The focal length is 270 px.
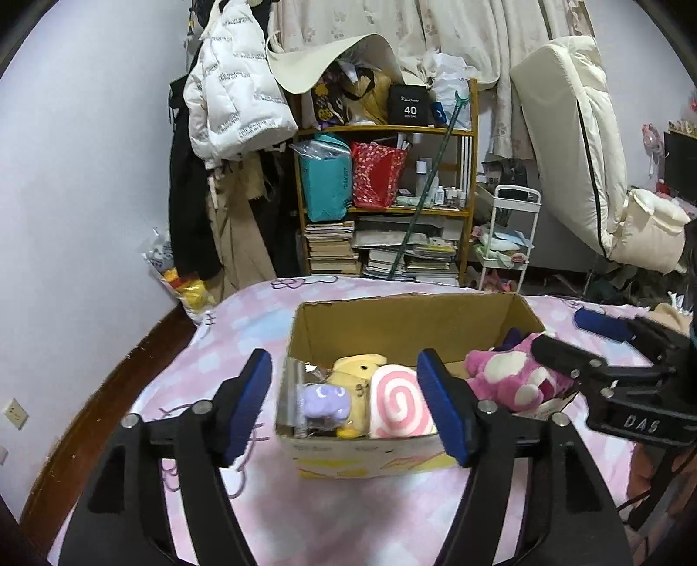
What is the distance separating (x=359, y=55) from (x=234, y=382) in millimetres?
1125

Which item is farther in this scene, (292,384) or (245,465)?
(245,465)

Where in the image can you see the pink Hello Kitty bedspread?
[349,518]

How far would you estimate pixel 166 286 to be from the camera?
91.6 centimetres

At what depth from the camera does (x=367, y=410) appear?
19.6cm

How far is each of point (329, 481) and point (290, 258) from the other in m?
1.026

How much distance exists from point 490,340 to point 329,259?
864mm

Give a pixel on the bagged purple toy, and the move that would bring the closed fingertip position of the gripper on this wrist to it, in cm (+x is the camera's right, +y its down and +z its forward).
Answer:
(325, 403), offset (-1.4, 5.0, 4.6)

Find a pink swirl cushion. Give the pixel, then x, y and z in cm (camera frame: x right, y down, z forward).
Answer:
[399,407], at (4.1, 9.4, 18.6)

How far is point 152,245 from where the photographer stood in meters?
0.839

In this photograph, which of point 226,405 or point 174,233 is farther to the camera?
point 174,233

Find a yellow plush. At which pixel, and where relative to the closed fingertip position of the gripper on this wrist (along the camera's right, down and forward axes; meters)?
(355, 370), offset (0.011, 0.052, 0.130)

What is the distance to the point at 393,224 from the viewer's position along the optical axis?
107.6 cm

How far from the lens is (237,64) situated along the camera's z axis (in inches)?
21.38

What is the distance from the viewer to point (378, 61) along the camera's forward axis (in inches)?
29.41

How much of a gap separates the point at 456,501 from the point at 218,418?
0.236 meters

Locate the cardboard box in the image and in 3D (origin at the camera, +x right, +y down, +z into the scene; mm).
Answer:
(410, 322), at (68, 41, 276)

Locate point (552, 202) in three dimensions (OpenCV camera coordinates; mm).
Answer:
(832, -326, 807)

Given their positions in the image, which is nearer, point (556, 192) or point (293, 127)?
point (293, 127)

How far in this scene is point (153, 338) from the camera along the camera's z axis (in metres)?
0.938

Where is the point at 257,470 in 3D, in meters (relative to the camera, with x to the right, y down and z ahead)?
(-0.086, 0.184, 0.208)

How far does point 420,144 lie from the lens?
1071mm
